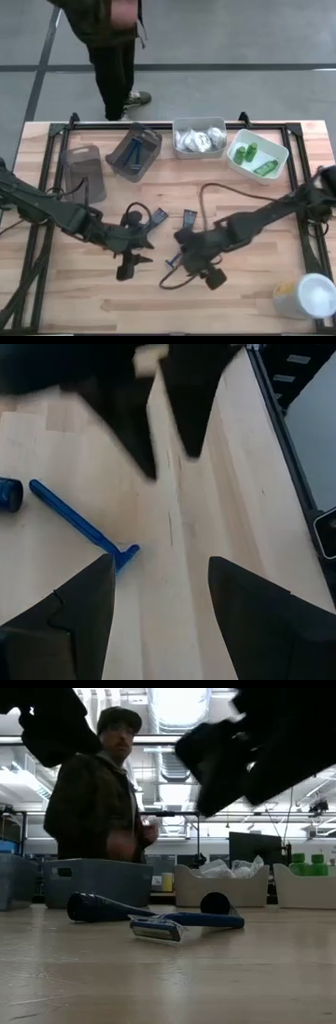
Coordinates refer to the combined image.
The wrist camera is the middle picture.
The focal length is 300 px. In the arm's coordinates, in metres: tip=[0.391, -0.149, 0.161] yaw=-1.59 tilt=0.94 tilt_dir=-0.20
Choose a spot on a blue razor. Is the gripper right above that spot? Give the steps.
Blue razor: pixel (84, 526)
Spot straight below the gripper: (104, 640)
Error right in the picture ≈ -0.024 m
Error up in the picture ≈ 0.087 m
Picture right, in the arm's axes = (cos(yaw), sin(yaw)) = (cos(-1.59), sin(-1.59)) = (-0.019, -1.000)
Picture up, in the arm's axes = (-sin(yaw), cos(yaw)) = (1.000, -0.019)
Move = error right · picture right + error up · picture up = -0.024 · (-0.019, -1.000) + 0.087 · (1.000, -0.019) = (0.087, 0.022) m
Goal = tip + move = (0.391, -0.149) + (0.087, 0.022) = (0.478, -0.127) m
Distance to move = √(0.087² + 0.022²) = 0.090 m
Lined up (within 0.02 m)? 0.090 ≥ 0.02, so no
